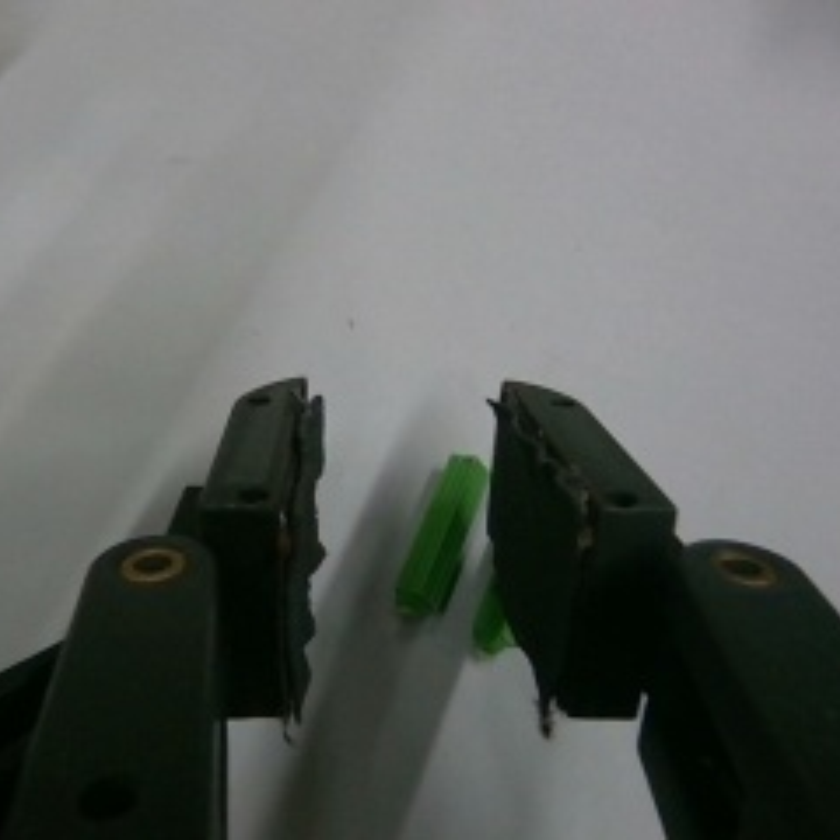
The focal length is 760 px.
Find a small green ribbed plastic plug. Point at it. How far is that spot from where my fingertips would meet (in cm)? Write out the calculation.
Where the fingertips would meet: at (397, 471), depth ~ 11.4 cm
Small green ribbed plastic plug: at (432, 565), depth ~ 10.8 cm
Ahead = object depth - fingertip depth = 10.8 - 11.4 = -0.6 cm
Right of the fingertips ~ 0.5 cm
Down from the fingertips ~ 1.3 cm
Total distance = sqrt(ahead**2 + right**2 + down**2) = sqrt((-0.6)**2 + 0.5**2 + 1.3**2) = 1.5 cm
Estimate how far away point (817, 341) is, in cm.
14.5
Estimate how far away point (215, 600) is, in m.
0.07
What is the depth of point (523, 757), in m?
0.10
